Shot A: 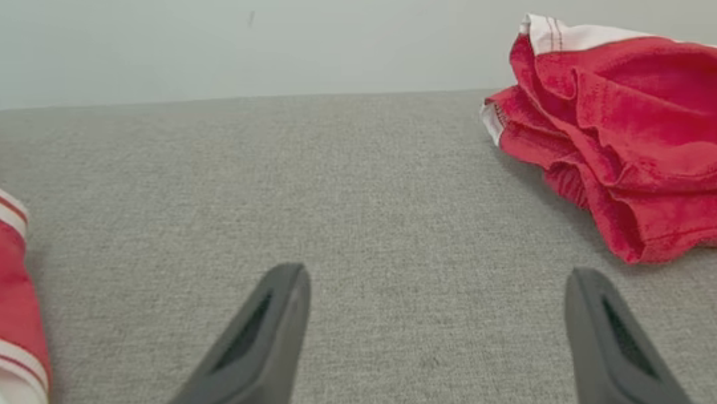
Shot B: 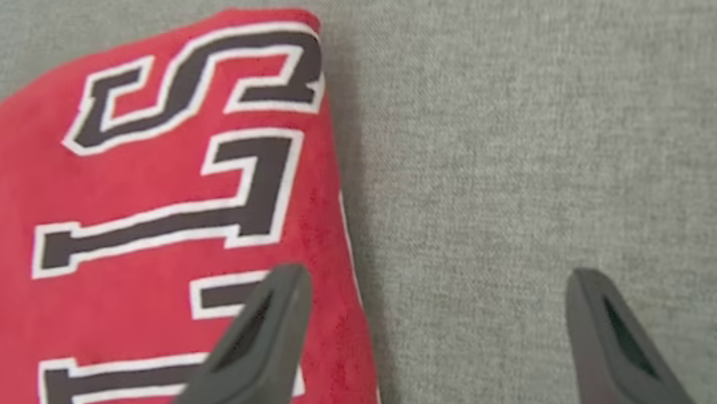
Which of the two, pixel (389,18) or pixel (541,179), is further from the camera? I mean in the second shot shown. Pixel (389,18) is further away.
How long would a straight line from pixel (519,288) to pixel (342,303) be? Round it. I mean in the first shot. They're about 7 cm apart.
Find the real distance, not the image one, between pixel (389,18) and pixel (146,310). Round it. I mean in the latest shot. Just about 9 cm.
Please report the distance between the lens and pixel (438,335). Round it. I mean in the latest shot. Around 15 cm.
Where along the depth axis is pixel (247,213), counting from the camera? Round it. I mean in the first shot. Somewhere near 32 cm.
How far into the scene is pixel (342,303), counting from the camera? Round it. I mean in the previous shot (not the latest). Its depth is about 26 cm.
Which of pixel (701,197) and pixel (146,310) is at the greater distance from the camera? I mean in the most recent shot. Pixel (146,310), by depth.
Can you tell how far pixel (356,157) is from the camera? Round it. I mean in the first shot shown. Roughly 36 cm.
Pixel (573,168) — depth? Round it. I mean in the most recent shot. 14 cm.
